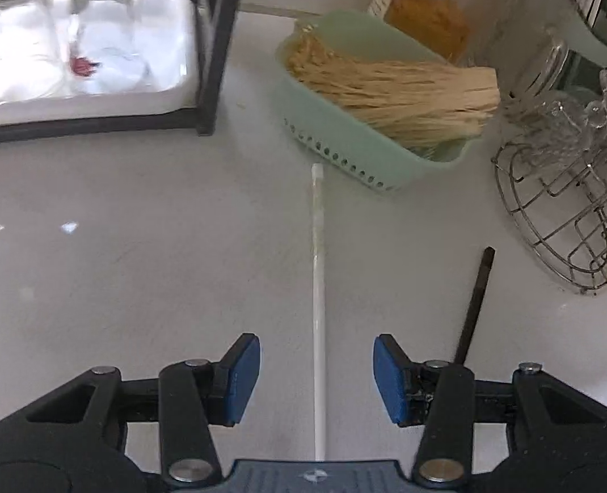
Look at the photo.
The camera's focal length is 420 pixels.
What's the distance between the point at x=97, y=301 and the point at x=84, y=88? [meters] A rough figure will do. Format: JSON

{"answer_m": 0.15}

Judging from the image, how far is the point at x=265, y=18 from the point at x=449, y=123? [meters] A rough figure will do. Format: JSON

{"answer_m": 0.23}

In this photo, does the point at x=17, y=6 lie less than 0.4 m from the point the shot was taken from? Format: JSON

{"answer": true}

